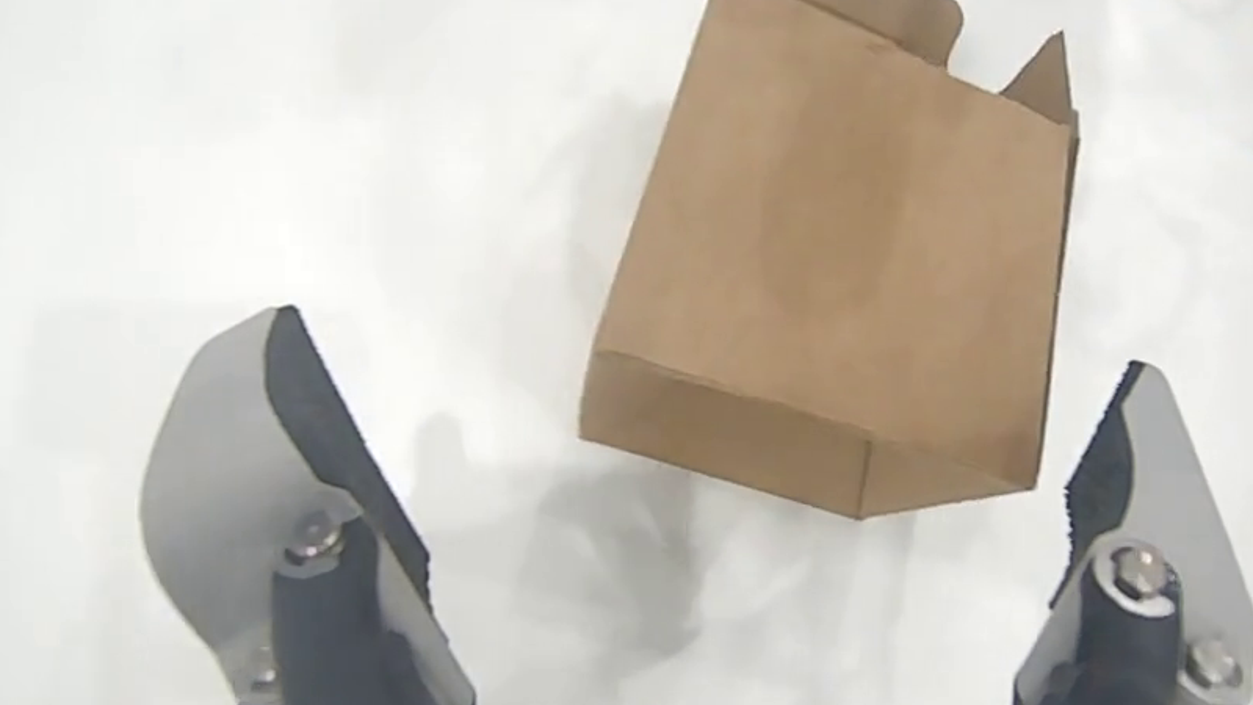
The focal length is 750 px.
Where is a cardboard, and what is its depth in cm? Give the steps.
Location: (830, 312)
Opposite edges: (653, 166), (1056, 285)
Size in the image = sqrt((1056 - 653)^2 + (285 - 166)^2) = 420 px
Actual size: about 8.0 cm
Distance = focal length * actual size / size in the image = 750 * 8.0 / 420 = 14.3 cm
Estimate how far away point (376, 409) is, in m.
0.182
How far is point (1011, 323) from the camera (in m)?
0.140
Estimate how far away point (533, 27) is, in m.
0.226
